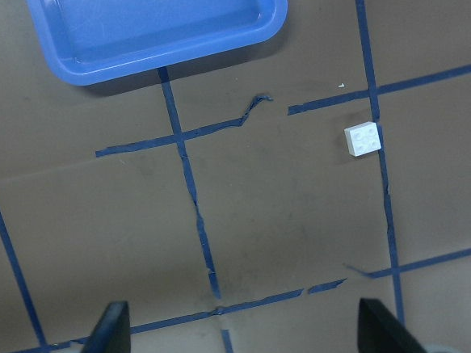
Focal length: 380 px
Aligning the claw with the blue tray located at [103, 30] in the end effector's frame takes 138 mm to the left and 191 mm up.
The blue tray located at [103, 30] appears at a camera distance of 417 mm.
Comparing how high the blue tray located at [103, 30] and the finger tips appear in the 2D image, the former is higher.
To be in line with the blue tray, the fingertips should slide 138 mm to the left.
